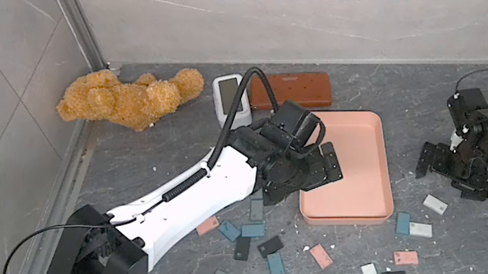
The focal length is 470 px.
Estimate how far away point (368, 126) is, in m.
1.096
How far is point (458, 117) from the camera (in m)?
0.830
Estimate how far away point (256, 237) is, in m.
0.933
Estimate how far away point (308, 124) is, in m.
0.688
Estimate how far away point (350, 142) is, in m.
1.071
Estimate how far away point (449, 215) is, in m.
0.962
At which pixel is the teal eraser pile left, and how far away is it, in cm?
(227, 229), 93.3 cm
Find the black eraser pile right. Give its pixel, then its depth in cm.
(271, 246), 92.1 cm
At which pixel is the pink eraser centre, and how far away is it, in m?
(321, 256), 0.899 m
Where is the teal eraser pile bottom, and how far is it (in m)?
(276, 266), 0.889 m
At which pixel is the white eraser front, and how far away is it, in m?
(369, 272), 0.881 m
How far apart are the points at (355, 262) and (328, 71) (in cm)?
50.9
